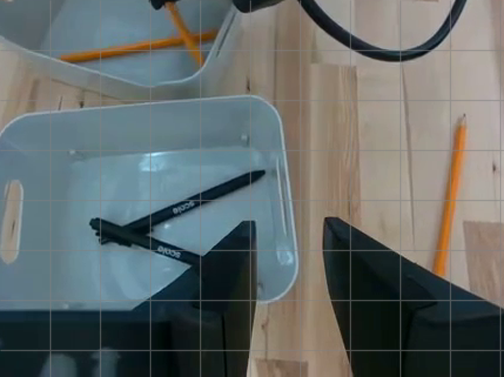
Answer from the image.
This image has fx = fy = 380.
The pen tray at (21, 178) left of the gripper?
Yep
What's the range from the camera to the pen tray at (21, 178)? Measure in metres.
0.27 meters
